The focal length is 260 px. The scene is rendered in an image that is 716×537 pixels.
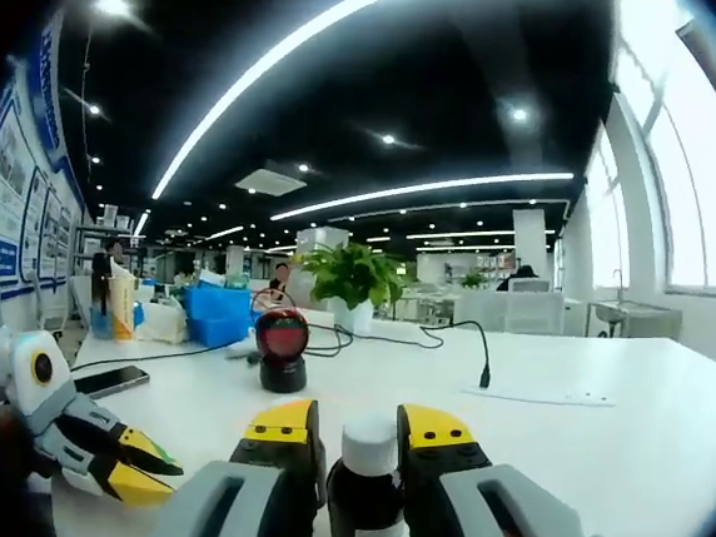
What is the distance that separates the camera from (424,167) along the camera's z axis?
3.652 m

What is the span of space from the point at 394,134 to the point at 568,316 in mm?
2867

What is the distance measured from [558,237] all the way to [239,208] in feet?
23.604

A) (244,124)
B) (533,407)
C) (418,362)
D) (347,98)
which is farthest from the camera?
(244,124)

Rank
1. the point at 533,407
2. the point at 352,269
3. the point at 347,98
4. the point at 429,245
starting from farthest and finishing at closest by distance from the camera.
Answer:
1. the point at 429,245
2. the point at 347,98
3. the point at 352,269
4. the point at 533,407

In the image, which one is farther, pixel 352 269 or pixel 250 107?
pixel 250 107

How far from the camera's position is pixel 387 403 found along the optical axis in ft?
1.198

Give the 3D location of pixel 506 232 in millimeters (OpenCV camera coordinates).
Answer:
(2981, -757, 4716)

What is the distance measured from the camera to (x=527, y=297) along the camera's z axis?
0.926m

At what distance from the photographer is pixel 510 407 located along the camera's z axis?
309 mm

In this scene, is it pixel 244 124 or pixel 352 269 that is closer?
pixel 352 269

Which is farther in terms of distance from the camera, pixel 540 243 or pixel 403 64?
pixel 540 243

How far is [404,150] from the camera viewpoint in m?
3.325

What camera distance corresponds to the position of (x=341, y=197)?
476.1cm

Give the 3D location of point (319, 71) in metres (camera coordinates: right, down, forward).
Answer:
(-0.389, -1.918, 2.040)

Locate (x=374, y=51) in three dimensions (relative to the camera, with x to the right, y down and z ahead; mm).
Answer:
(128, -1944, 1778)

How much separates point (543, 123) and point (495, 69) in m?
1.053

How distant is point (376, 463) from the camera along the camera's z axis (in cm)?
9.8

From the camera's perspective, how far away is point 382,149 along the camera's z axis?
3.339m

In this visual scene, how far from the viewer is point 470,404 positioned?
1.112ft

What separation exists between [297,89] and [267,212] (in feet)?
10.940

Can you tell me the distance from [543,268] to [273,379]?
5.388 metres

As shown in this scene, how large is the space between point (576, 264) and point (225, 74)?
589.5 centimetres
